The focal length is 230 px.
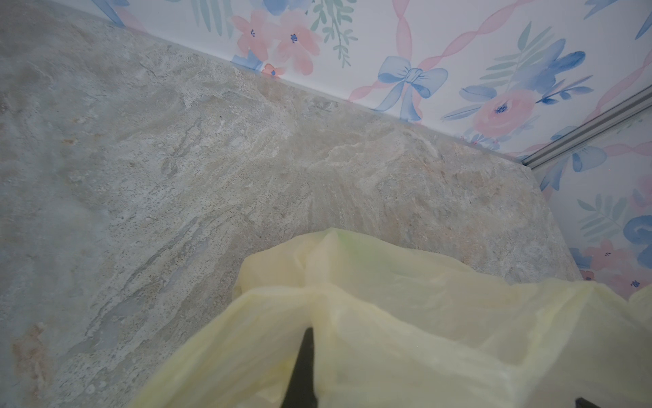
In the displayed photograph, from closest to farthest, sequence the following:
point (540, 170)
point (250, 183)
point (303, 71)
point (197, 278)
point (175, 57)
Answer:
point (197, 278) < point (250, 183) < point (175, 57) < point (303, 71) < point (540, 170)

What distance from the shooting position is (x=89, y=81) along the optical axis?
0.930ft

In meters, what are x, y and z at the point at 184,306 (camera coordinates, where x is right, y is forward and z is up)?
(-0.136, 0.227, -0.092)

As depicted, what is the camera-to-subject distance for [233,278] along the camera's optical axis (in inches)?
10.00

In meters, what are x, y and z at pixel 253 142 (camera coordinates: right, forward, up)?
(-0.100, 0.336, 0.090)

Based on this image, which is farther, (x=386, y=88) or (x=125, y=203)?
(x=386, y=88)

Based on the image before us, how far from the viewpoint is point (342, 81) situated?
1.476 feet

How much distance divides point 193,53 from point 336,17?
23.3 cm

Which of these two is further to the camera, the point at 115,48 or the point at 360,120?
the point at 360,120

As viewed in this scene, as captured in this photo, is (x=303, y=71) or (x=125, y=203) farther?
(x=303, y=71)

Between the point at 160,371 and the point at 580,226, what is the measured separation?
0.886 metres

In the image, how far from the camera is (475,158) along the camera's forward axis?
0.551 meters

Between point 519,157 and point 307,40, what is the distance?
0.680 metres

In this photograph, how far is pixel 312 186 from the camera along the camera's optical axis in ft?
1.126

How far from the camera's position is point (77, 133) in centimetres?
25.5

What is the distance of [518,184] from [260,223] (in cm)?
64.9

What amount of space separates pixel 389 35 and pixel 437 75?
0.134 metres

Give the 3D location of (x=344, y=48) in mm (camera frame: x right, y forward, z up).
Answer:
(40, 401, 261)

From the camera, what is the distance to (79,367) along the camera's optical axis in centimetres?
18.6

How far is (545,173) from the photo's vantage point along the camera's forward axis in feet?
2.149

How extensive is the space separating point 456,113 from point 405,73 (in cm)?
17.7

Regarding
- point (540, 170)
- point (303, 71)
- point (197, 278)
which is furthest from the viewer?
point (540, 170)

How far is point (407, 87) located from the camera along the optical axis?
469 mm
